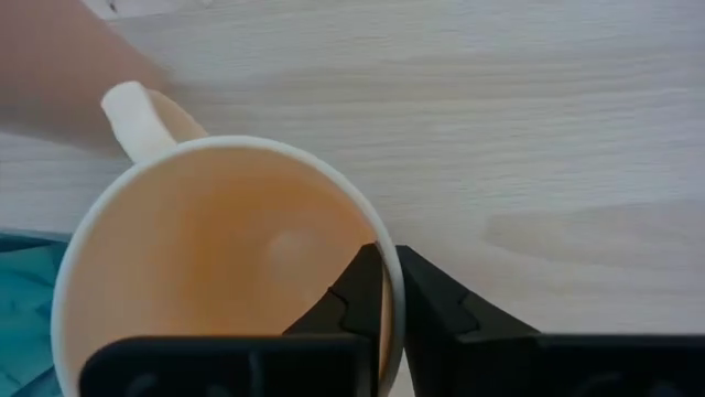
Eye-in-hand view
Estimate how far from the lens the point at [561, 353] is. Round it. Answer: 4 cm.
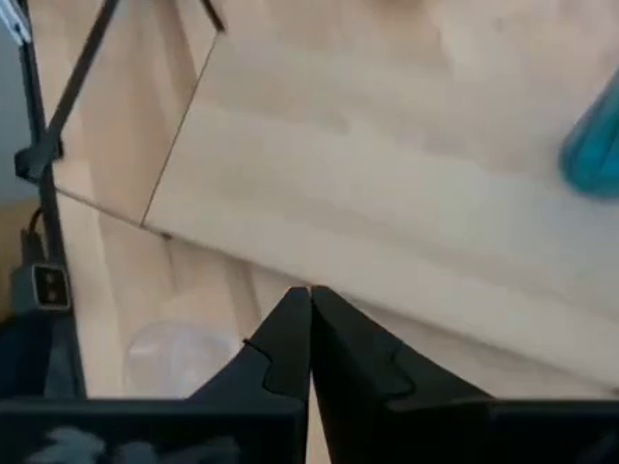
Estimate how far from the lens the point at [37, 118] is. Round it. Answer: 48 cm.
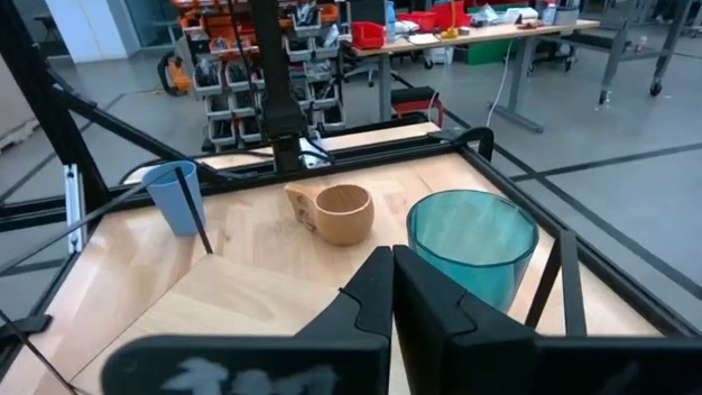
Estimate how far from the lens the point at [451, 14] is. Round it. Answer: 240 cm.
